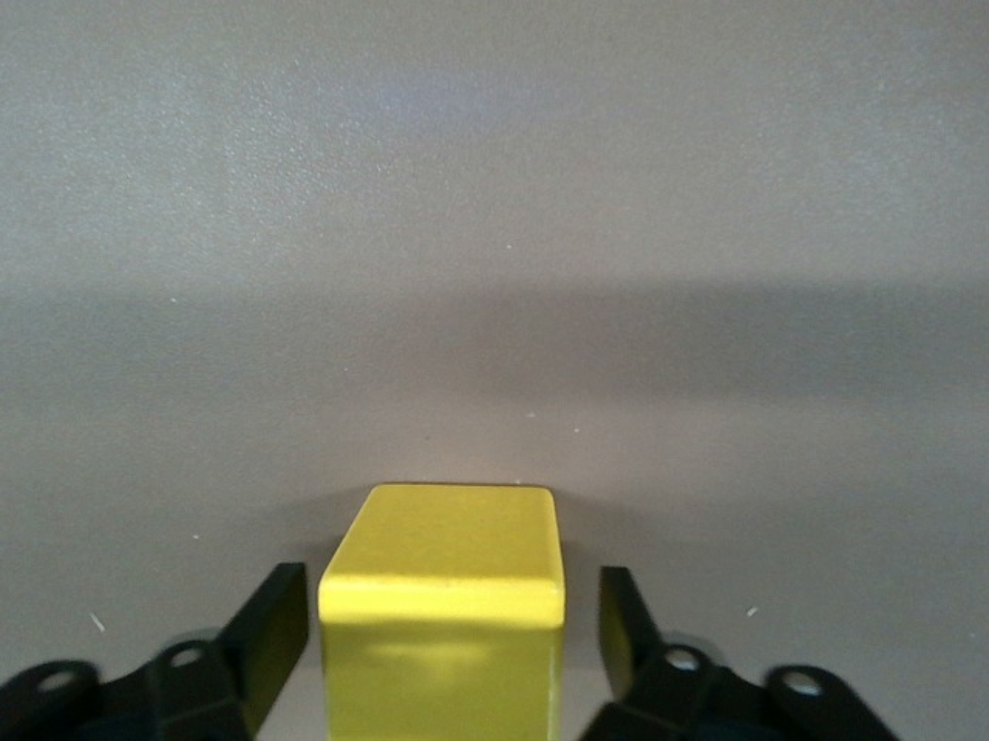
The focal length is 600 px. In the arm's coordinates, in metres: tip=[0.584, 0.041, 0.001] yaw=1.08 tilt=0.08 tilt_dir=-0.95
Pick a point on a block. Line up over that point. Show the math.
Block: pixel (441, 593)
Where the gripper would land: (458, 590)
Gap right in the image: about 0.001 m
Gap up in the image: about 0.024 m
Image right, in the arm's axes = (cos(yaw), sin(yaw)) = (cos(1.08), sin(1.08)) = (0.471, 0.882)
Image up, in the arm's axes = (-sin(yaw), cos(yaw)) = (-0.882, 0.471)
Move = gap right * image right + gap up * image up = 0.001 * (0.471, 0.882) + 0.024 * (-0.882, 0.471) = (-0.021, 0.012) m
Goal = tip + move = (0.584, 0.041) + (-0.021, 0.012) = (0.563, 0.053) m
Length of the move = sqrt((-0.021)^2 + 0.012^2) = 0.024 m
Lined up already (within 0.02 m)? 0.024 >= 0.02, so no
